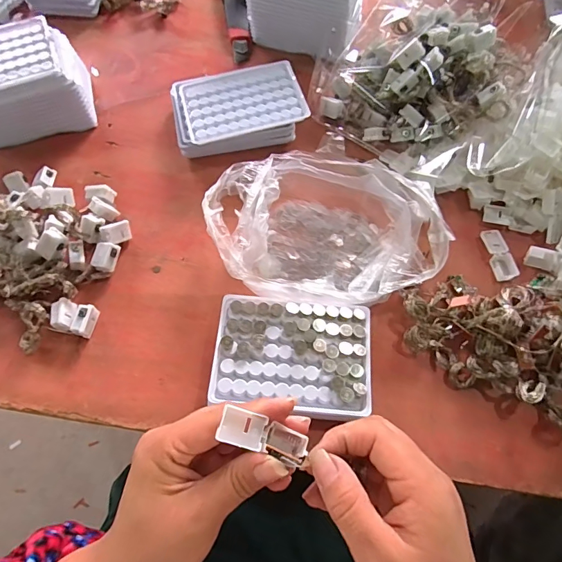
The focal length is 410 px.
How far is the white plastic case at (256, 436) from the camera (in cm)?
23.5
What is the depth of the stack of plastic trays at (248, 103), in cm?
46.9
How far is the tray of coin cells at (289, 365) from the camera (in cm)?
35.6
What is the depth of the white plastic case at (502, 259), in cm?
41.4
